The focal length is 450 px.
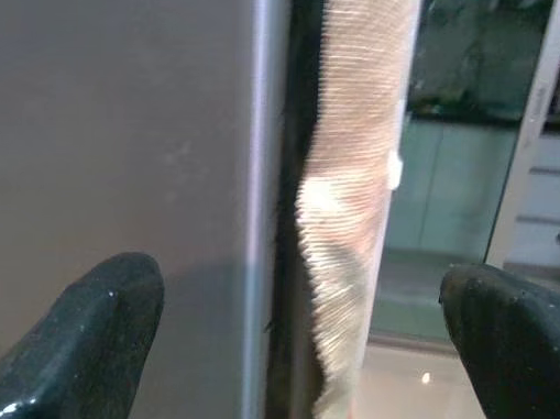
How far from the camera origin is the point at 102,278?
0.08m

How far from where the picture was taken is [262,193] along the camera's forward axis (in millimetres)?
140

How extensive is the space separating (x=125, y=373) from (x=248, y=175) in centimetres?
7.5

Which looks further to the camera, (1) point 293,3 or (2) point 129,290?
(1) point 293,3

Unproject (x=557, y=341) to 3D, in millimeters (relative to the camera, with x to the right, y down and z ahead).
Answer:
(41, 19, 65)

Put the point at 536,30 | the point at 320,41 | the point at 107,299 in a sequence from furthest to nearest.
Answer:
the point at 536,30
the point at 320,41
the point at 107,299

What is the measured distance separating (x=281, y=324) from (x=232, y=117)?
7.5 cm

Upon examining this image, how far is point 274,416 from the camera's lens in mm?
176

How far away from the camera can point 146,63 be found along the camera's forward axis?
130 mm

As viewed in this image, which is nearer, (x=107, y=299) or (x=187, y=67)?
(x=107, y=299)

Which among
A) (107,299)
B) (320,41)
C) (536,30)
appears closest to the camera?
(107,299)

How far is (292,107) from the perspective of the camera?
0.13 metres

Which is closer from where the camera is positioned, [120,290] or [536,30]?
[120,290]

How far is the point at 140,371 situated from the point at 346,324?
8.2cm

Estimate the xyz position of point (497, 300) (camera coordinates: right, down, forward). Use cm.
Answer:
(3.9, 1.6, 8.0)

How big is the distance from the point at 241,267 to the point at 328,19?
0.08 metres

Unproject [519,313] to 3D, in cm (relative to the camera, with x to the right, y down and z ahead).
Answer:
(3.9, 1.7, 7.3)

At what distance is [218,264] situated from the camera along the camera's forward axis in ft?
0.50

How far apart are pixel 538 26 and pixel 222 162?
47.38 inches

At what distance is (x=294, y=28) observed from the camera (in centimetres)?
12.3

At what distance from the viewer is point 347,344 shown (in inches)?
6.13

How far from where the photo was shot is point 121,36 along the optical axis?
0.13 meters

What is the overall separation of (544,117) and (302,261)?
1.18m
